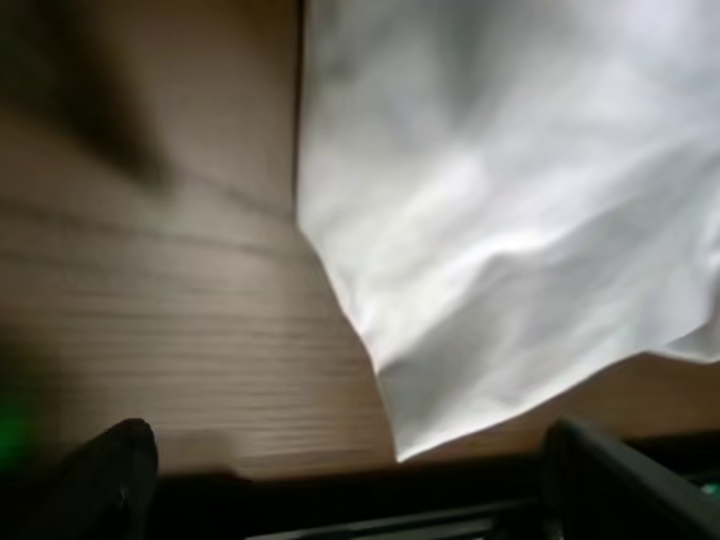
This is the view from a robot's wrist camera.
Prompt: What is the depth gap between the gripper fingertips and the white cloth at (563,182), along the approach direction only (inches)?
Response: 3.1 inches

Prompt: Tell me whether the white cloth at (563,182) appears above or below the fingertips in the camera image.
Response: Above

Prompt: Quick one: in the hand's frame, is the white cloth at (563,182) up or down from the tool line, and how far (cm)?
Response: Up: 3.0 centimetres

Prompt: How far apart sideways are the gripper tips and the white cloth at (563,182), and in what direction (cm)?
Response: Right: 6.8 centimetres

